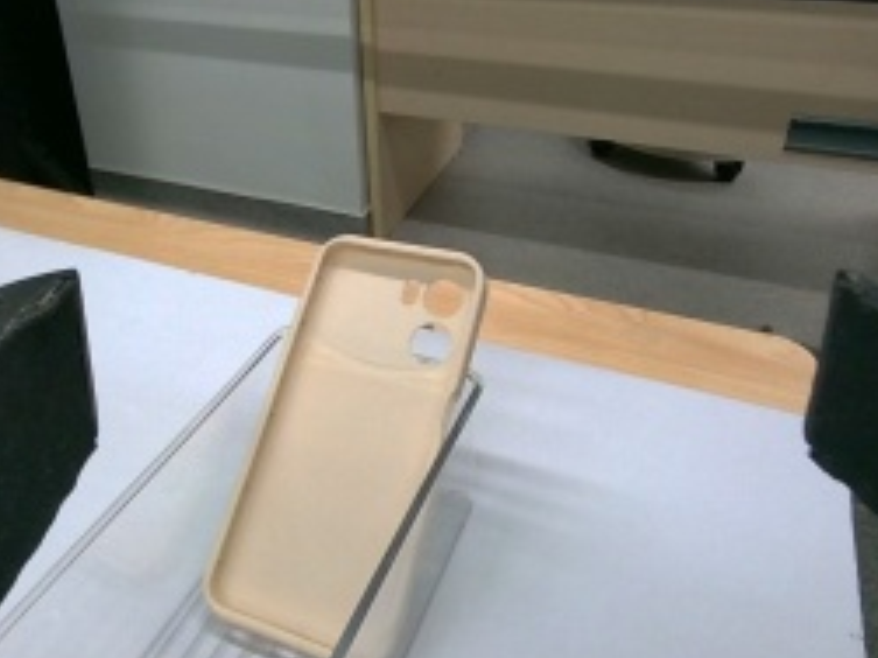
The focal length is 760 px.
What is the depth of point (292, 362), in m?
0.336
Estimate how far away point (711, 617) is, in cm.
29.4
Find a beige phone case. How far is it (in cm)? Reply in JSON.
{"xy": [379, 344], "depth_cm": 33.3}
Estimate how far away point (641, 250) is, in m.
1.729
